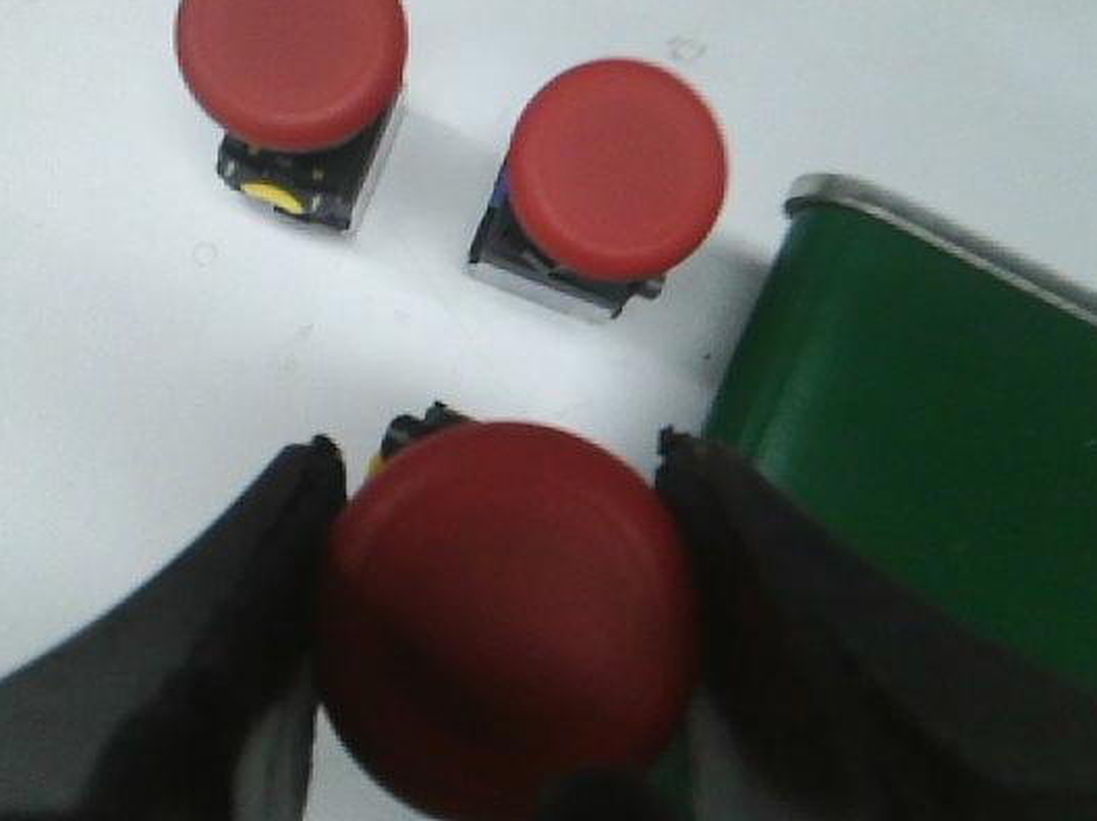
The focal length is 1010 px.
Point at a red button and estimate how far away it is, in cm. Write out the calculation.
Pixel: (293, 21)
Edge pixels: (177, 38), (405, 38)
Size in pixels = 405 - 177 = 228 px
Physical size ~ 3.8 cm
Distance = focal length * physical size / size in pixels = 1010 * 3.8 / 228 = 16.8 cm
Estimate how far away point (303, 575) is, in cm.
10.5
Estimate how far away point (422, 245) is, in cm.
24.4
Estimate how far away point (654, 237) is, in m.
0.172
